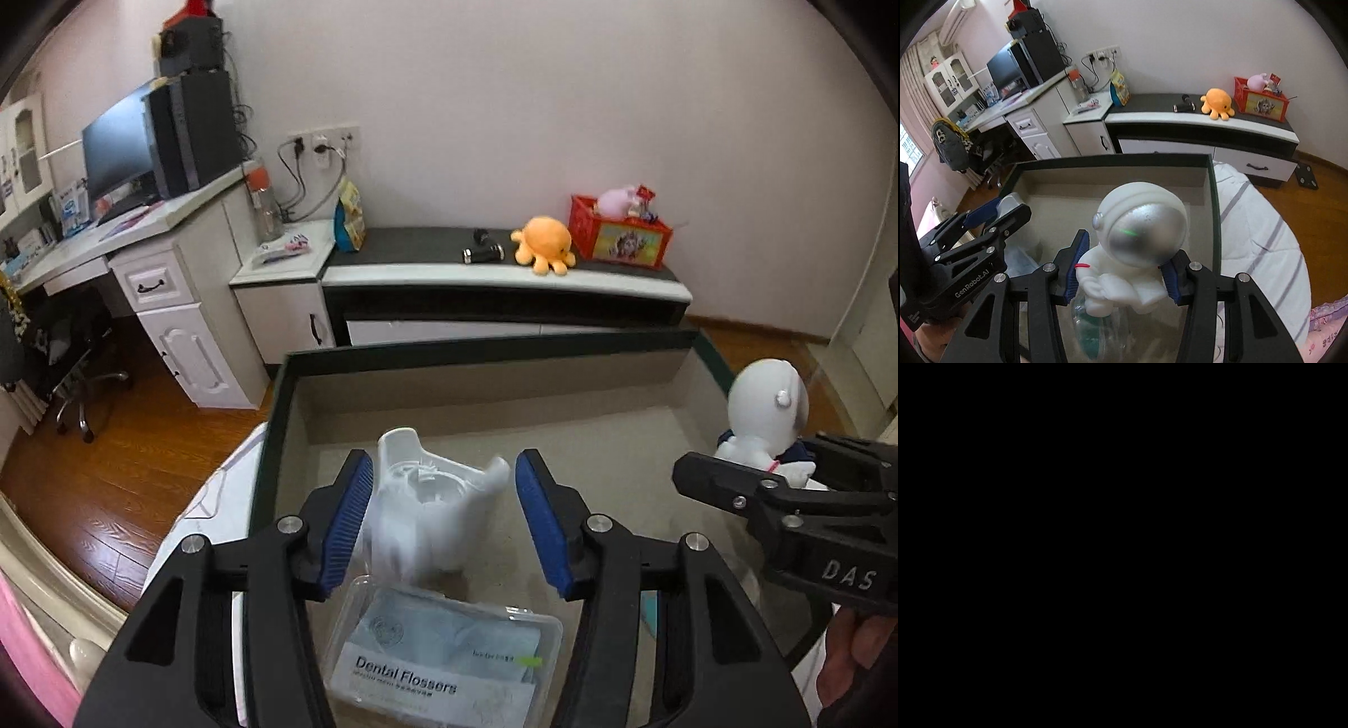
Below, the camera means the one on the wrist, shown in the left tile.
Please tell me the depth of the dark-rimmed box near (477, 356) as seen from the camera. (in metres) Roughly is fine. 0.19 metres
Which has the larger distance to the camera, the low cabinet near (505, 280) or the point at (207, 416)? the point at (207, 416)
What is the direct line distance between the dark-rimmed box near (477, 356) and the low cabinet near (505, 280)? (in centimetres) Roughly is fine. 76 centimetres
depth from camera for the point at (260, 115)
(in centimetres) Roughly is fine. 82 centimetres
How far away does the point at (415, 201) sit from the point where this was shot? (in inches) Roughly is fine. 43 inches
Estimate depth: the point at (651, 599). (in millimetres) 116 millimetres
